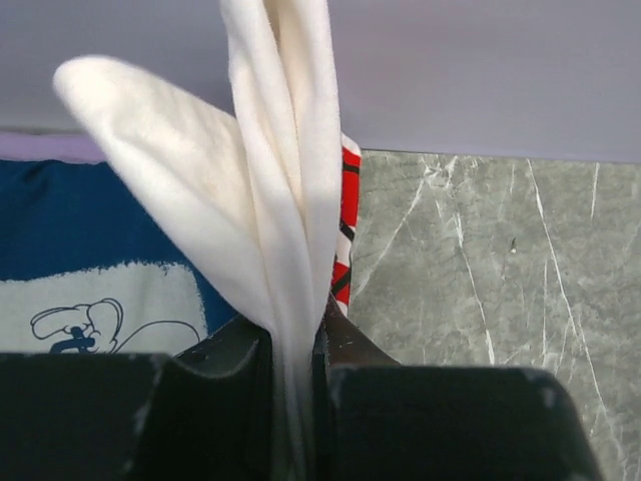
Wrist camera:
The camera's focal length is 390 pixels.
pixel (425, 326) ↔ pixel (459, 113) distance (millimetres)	179
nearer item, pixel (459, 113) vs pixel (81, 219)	pixel (81, 219)
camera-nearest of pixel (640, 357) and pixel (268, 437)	pixel (268, 437)
